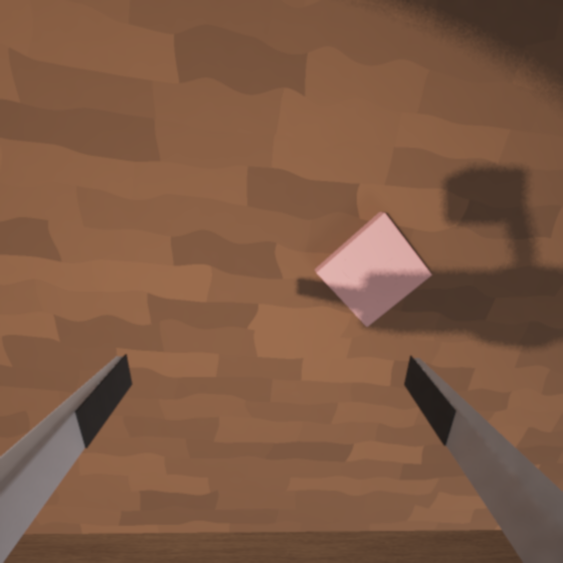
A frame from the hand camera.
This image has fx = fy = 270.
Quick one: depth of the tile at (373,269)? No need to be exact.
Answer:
~9 inches
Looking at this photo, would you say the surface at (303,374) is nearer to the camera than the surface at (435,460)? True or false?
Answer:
true
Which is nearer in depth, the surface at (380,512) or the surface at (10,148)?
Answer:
the surface at (10,148)
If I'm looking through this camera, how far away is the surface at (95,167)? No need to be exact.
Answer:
~8 inches
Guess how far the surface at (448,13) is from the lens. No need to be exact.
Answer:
~7 inches
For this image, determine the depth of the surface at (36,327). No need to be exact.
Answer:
~9 inches
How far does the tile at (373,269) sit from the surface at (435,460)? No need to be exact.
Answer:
~10 inches
